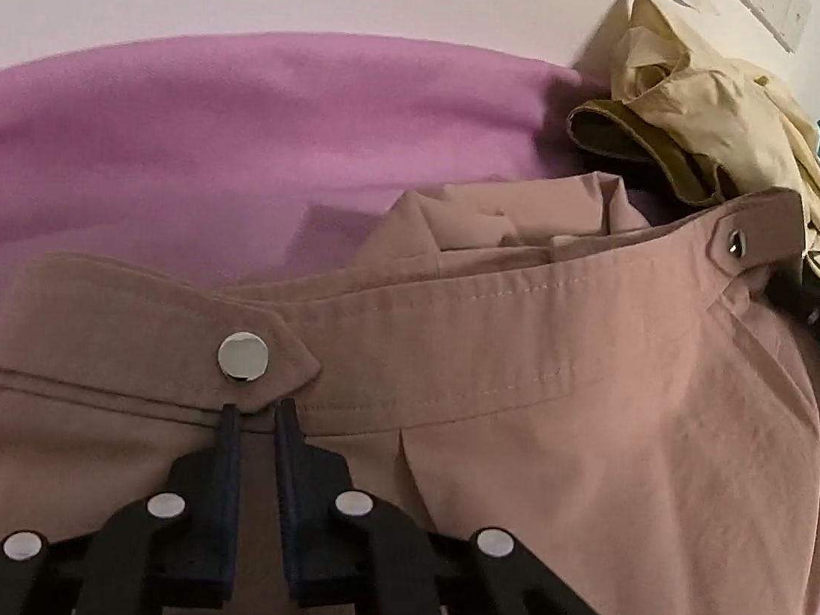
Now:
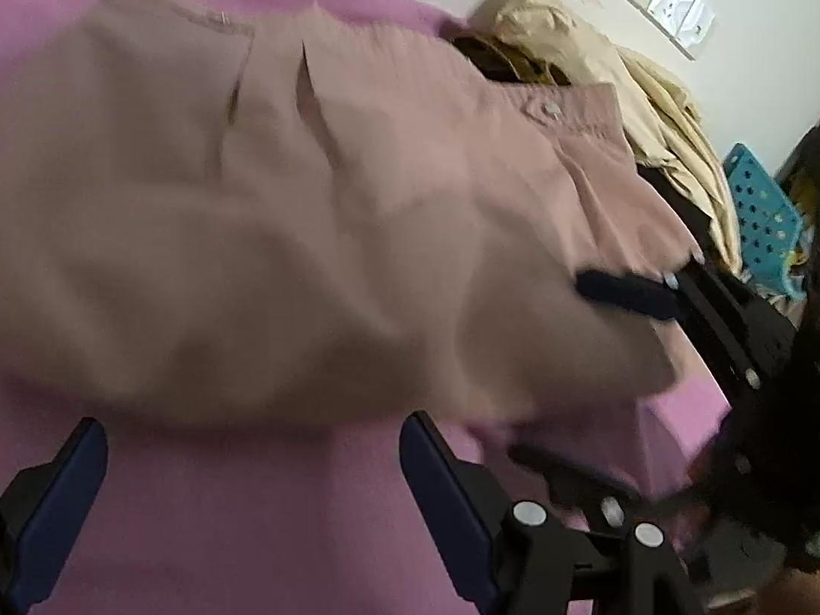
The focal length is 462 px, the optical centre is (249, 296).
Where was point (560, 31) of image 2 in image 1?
[725, 107]
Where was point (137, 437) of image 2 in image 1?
out of view
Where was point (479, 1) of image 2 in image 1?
[589, 35]
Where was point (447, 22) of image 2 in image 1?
[554, 80]
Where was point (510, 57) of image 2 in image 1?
[652, 143]
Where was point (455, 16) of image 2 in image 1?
[561, 66]
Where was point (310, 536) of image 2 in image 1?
out of view
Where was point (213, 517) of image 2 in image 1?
out of view
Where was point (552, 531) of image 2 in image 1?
on the gripper
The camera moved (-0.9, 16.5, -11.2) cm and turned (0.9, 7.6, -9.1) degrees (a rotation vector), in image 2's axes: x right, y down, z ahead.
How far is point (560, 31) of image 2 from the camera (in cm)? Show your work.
Match in image 1: (725, 107)
Lens distortion: too large to triangulate
Depth ≈ 27.6 cm
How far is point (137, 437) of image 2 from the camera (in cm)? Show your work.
Match in image 1: out of view, so can't triangulate
Depth ≈ 12.8 cm
